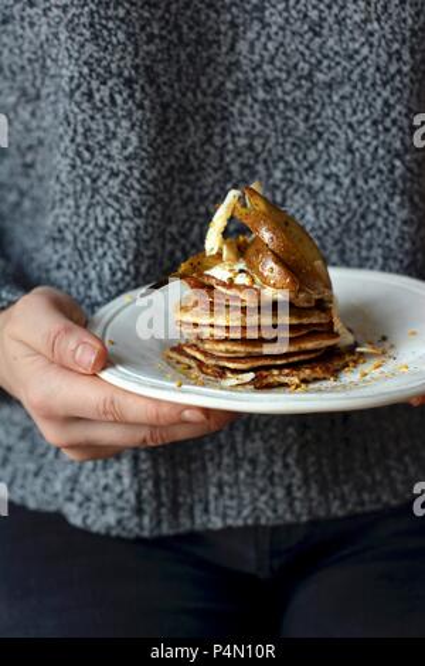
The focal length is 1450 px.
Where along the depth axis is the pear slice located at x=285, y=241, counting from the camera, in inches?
The camera is 35.4 in from the pear slice located at x=285, y=241.
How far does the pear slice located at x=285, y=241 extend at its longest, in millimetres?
It's about 85 mm long.
